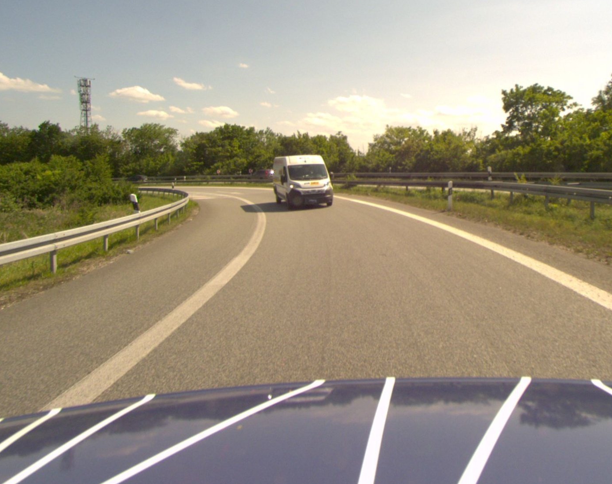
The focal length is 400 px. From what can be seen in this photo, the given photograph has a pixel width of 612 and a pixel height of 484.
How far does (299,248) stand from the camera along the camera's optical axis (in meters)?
9.74

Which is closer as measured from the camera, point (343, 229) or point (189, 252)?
point (189, 252)

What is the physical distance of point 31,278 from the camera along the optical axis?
339 inches

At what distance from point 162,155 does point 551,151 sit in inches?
2827

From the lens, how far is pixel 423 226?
1100 centimetres

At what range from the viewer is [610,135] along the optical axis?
22364 mm

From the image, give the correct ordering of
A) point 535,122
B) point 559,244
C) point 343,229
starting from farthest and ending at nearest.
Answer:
point 535,122 > point 343,229 > point 559,244

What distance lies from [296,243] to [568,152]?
2297 cm

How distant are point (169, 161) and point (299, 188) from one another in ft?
224

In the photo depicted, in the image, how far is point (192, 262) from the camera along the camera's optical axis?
924 cm

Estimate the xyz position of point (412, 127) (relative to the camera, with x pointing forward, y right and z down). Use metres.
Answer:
(53.63, 15.16, -16.16)

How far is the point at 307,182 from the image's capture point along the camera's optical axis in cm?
1830

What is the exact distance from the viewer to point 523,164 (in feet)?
87.6

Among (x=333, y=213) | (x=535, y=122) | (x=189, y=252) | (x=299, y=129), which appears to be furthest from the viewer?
(x=299, y=129)

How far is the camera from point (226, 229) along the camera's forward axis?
1425 centimetres

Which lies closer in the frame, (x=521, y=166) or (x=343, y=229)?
(x=343, y=229)

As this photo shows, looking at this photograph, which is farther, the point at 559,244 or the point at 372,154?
the point at 372,154

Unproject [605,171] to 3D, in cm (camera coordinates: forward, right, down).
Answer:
(1985, 1726, -381)

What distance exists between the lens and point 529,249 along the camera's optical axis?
6.99m

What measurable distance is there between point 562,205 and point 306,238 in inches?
305

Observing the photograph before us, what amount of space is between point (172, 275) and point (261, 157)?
5844 cm

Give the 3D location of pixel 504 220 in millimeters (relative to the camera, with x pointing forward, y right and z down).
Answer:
(10293, 5516, -514)

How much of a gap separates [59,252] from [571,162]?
27.2 metres
